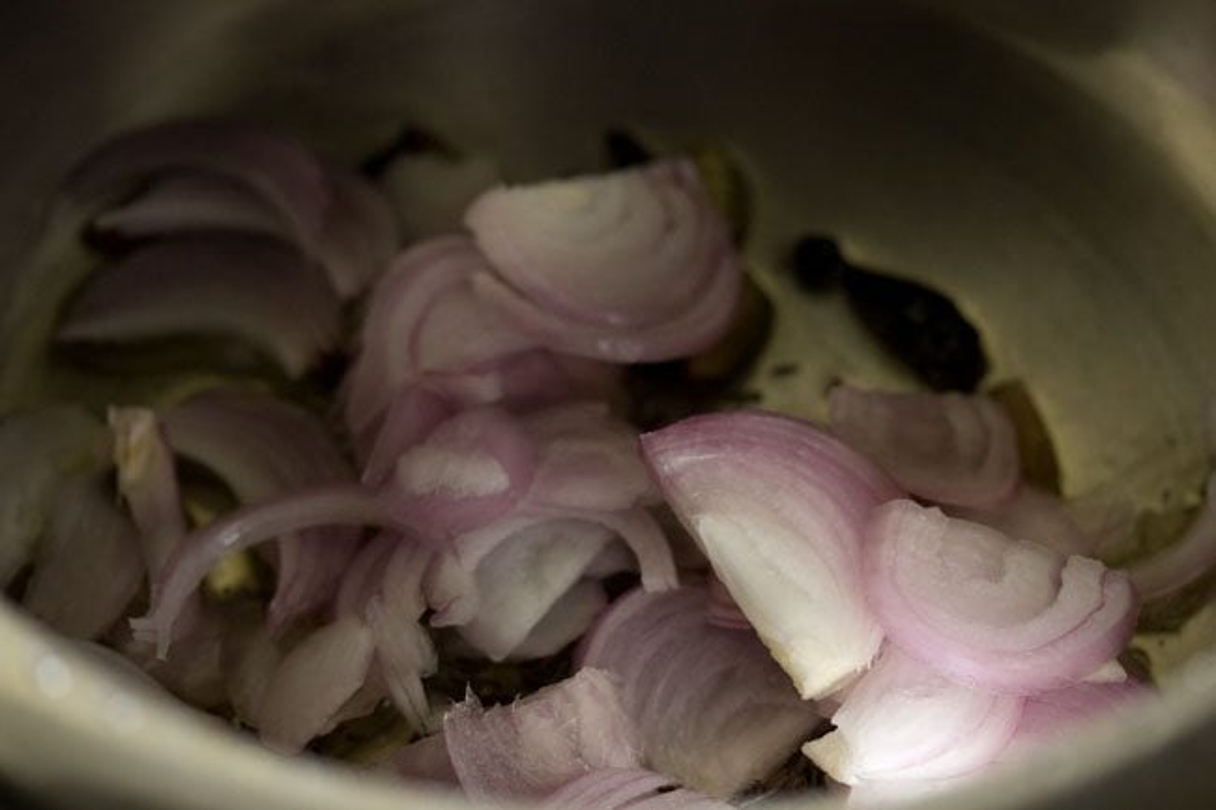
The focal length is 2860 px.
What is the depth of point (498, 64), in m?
0.378
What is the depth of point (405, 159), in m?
0.373
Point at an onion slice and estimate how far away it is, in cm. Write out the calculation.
Position in the image: (781, 532)
Opposite edges: (713, 416), (859, 670)
Apparent span = sqrt((859 - 713)^2 + (670 - 416)^2) = 293 px
Physical span: about 3.2 cm
Depth = focal length * physical span / apparent span = 2860 * 3.2 / 293 = 31.2 cm
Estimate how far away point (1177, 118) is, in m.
0.365
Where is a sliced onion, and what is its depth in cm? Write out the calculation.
Position in the image: (247, 212)
Opposite edges: (98, 216), (393, 238)
Apparent span = sqrt((393 - 98)^2 + (238 - 216)^2) = 296 px
Physical span: about 3.8 cm
Depth = focal length * physical span / apparent span = 2860 * 3.8 / 296 = 36.7 cm
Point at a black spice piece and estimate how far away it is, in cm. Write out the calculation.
Position in the image: (898, 315)
Opposite edges: (796, 244), (983, 375)
Apparent span = sqrt((983 - 796)^2 + (375 - 244)^2) = 228 px
Physical span: about 2.9 cm
Depth = focal length * physical span / apparent span = 2860 * 2.9 / 228 = 36.4 cm
